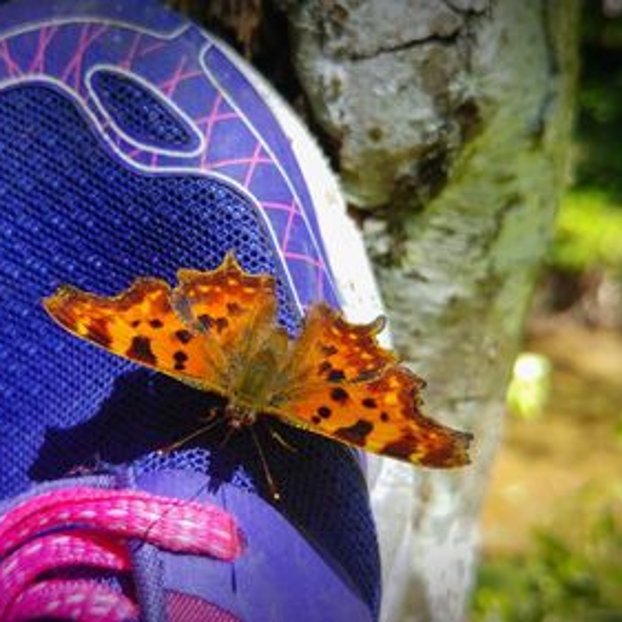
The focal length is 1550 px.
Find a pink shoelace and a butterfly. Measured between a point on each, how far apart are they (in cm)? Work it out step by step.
Pink shoelace: at (69, 545), depth ≈ 18.2 cm
Butterfly: at (266, 359), depth ≈ 18.1 cm
Difference in the image plane ≈ 3.2 cm
Depth difference = 18.2 − 18.1 = 0.1 cm
Straight-line distance = √(difference in the image plane² + depth difference²) = √(3.2² + 0.1²) = 3.2 cm
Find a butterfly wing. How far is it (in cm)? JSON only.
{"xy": [361, 395], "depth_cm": 17.3}
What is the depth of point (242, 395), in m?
0.180
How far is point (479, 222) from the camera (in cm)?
19.4
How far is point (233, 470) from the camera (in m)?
0.184
